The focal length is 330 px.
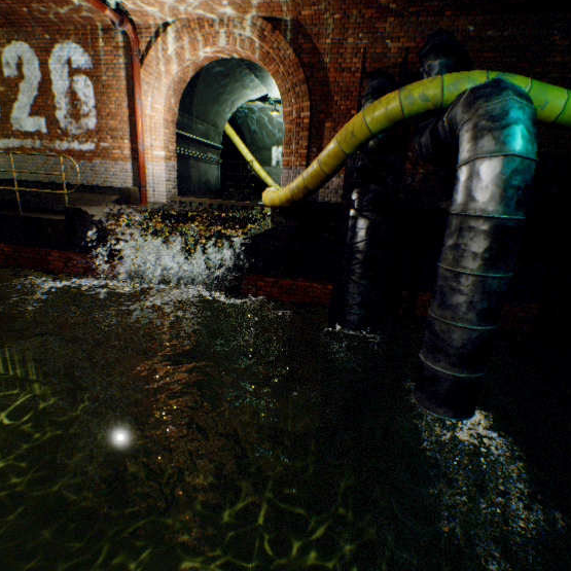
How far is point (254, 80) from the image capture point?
11970mm

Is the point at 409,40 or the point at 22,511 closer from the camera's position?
the point at 22,511

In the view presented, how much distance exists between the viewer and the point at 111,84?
334 inches

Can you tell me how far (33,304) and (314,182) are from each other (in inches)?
288

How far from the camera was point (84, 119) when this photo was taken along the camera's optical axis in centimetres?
888

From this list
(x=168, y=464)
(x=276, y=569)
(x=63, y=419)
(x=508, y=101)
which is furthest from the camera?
(x=63, y=419)

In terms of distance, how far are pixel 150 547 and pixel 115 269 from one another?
5.32 meters

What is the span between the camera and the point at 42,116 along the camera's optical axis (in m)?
9.11

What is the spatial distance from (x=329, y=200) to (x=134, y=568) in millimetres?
8037

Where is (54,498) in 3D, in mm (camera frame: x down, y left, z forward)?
(4128, 4483, 6316)

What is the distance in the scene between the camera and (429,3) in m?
6.46

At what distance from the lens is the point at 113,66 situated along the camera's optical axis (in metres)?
8.36

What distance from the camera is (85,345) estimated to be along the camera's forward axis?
7.97 m

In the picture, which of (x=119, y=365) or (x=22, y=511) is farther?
(x=119, y=365)

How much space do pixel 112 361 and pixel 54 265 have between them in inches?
101

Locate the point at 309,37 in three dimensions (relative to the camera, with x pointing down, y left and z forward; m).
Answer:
(-5.43, -0.52, 7.32)

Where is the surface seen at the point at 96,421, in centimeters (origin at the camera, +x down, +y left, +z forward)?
(324, 451, 780)

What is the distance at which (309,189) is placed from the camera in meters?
5.85

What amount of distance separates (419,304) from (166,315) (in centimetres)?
540

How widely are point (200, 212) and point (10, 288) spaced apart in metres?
4.92

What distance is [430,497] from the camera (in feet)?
11.7

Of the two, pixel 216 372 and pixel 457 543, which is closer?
pixel 457 543

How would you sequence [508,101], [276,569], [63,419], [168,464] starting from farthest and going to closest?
[63,419] → [168,464] → [276,569] → [508,101]
